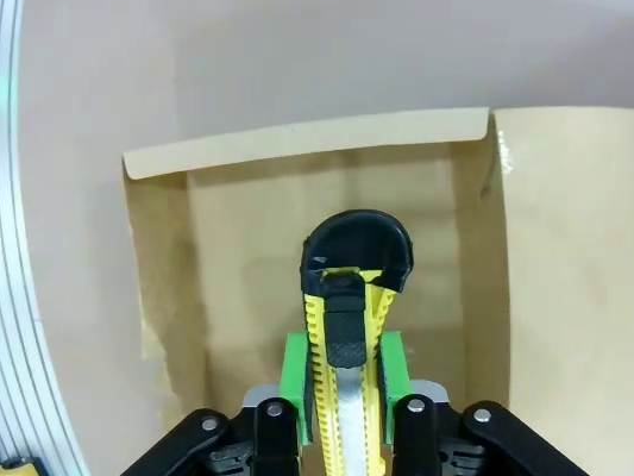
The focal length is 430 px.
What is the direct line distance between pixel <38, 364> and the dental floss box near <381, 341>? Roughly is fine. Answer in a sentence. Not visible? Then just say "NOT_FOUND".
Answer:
NOT_FOUND
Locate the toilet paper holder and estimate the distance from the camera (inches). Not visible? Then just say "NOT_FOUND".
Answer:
NOT_FOUND
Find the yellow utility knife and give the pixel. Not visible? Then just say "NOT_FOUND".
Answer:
<349, 301>
